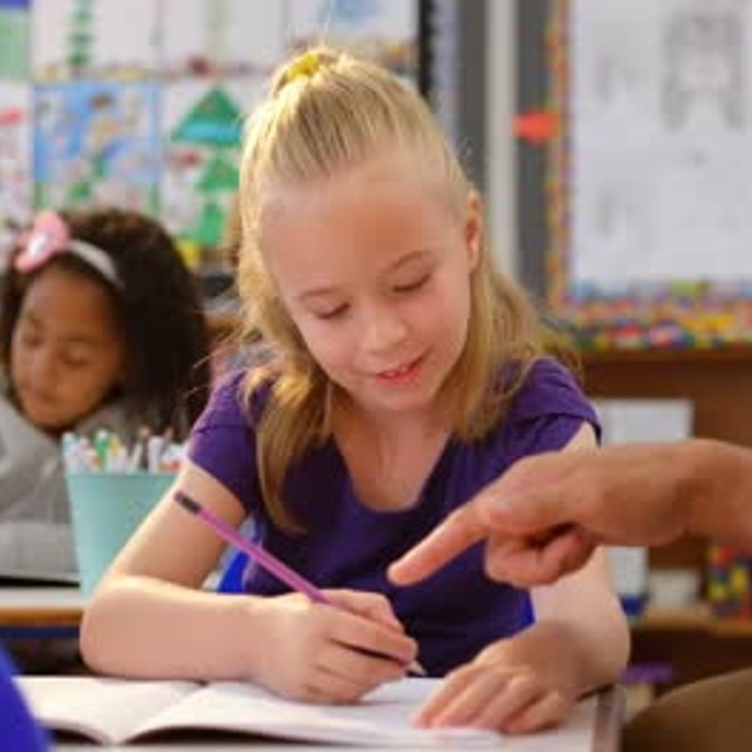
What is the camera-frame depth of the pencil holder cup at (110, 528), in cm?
190.2
